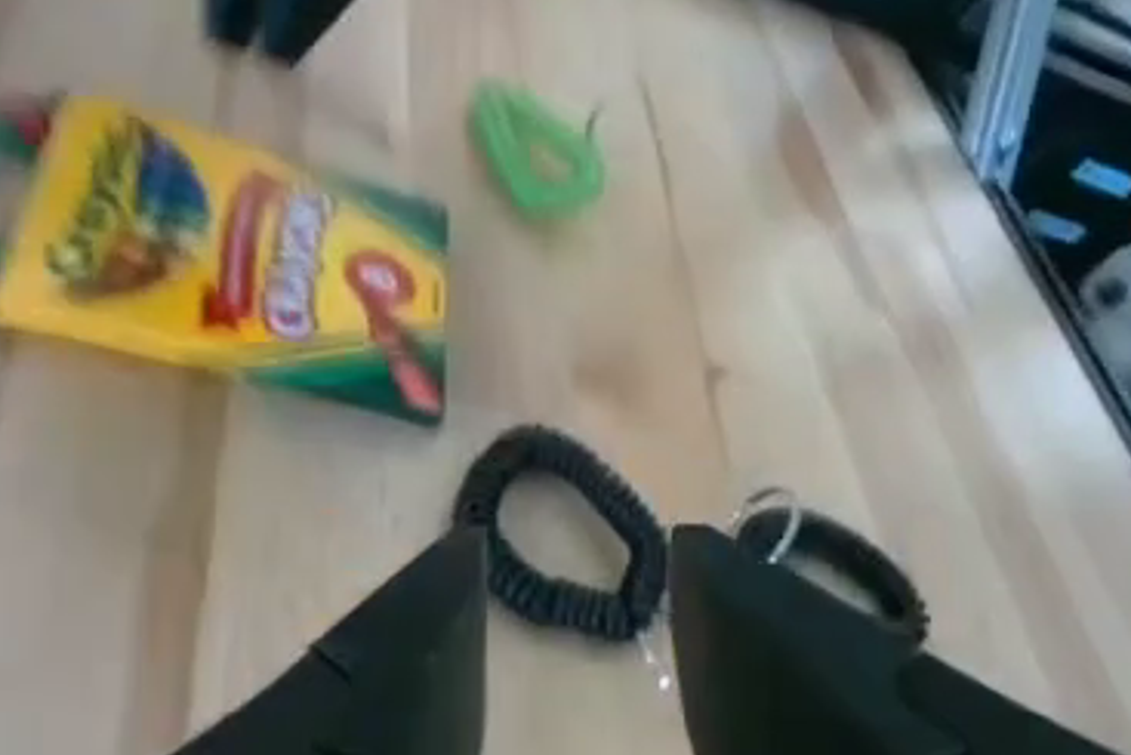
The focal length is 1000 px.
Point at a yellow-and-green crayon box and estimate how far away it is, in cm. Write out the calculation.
Pixel: (201, 257)
Opposite edges: (24, 206), (445, 302)
Span in the image = sqrt((445 - 24)^2 + (302 - 206)^2) = 432 px
Physical span: about 9.7 cm
Distance from the camera = focal length * physical span / span in the image = 1000 * 9.7 / 432 = 22.5 cm
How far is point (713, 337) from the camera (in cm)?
29.9
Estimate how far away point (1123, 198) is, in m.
0.607
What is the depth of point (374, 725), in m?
0.063
